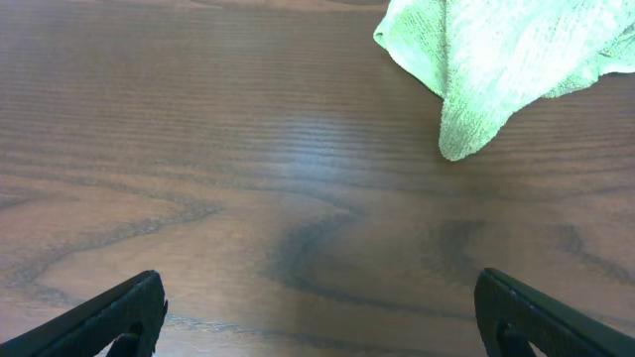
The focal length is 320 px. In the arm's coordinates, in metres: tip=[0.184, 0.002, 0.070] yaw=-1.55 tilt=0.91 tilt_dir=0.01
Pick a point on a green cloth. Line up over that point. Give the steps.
Green cloth: pixel (499, 54)
Where the gripper would land: (311, 316)
Offset right in the picture ≈ 0.106 m
Offset up in the picture ≈ 0.136 m
Picture right, in the arm's axes = (cos(yaw), sin(yaw)) = (cos(-1.55), sin(-1.55)) = (0.021, -1.000)
Picture up, in the arm's axes = (-sin(yaw), cos(yaw)) = (1.000, 0.021)
Move = offset right × picture right + offset up × picture up = 0.106 × (0.021, -1.000) + 0.136 × (1.000, 0.021) = (0.138, -0.103) m
Target = tip + move = (0.184, 0.002) + (0.138, -0.103) = (0.322, -0.101) m
Distance to move = √(0.138² + (-0.103)²) = 0.172 m
Already lined up (within 0.02 m)? 0.172 ≥ 0.02, so no
